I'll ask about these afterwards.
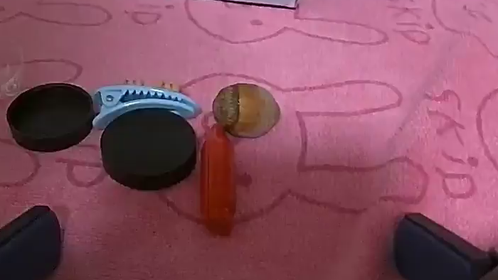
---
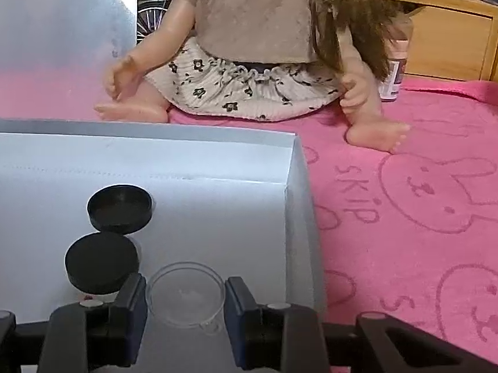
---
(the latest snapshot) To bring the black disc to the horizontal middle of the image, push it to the right.
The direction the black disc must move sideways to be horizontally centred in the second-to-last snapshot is right.
